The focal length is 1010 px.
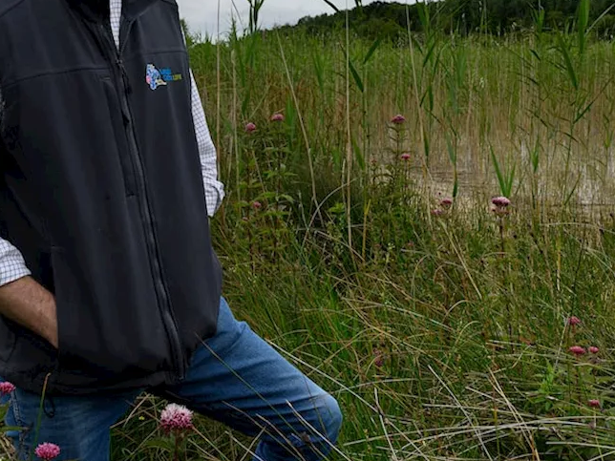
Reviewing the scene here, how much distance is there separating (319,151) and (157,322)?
2977 mm

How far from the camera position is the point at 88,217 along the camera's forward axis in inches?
82.3

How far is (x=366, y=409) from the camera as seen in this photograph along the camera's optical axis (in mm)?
2758

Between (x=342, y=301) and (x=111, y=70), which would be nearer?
(x=111, y=70)

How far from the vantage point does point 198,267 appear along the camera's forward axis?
2305 mm

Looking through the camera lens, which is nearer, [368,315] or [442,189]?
[368,315]

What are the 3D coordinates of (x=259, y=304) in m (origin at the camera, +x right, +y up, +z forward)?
(-0.17, -0.27, 3.65)

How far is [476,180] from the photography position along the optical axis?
550 centimetres

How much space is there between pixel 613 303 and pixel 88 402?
202 centimetres

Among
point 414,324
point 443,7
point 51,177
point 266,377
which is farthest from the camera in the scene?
point 443,7

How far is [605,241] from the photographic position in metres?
4.37

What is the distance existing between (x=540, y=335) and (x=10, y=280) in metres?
1.77

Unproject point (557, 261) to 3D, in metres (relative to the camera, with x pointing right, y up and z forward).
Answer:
(0.90, -0.11, 3.68)

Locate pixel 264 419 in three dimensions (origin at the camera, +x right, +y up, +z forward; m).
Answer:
(-0.11, -0.47, 2.50)

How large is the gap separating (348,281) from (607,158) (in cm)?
167

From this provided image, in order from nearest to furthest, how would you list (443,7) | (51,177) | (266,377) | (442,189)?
(51,177)
(266,377)
(443,7)
(442,189)

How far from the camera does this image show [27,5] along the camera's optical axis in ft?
6.97

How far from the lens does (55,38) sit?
2128mm

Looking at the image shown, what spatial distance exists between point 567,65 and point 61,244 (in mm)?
2422

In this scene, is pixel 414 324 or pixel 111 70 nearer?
pixel 111 70

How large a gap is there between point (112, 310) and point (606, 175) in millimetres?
3959

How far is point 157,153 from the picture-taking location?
226 centimetres

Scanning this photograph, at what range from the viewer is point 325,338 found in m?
3.42
